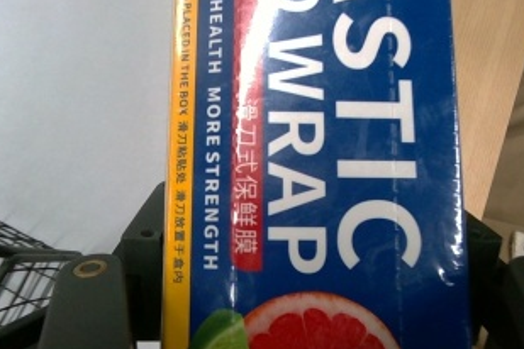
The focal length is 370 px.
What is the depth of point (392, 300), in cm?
6.6
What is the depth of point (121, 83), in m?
0.20
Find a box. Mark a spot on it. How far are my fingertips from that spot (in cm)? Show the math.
Where the fingertips would meet: pixel (287, 217), depth: about 11.2 cm
Box: pixel (316, 310), depth: about 6.6 cm
Forward = object depth - fingertip depth = 6.6 - 11.2 = -4.6 cm
Right of the fingertips: about 0.1 cm
Down from the fingertips: about 1.4 cm
Distance = sqrt(forward^2 + right^2 + down^2) = sqrt((-4.6)^2 + 0.1^2 + 1.4^2) = 4.8 cm
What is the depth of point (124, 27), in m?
0.20
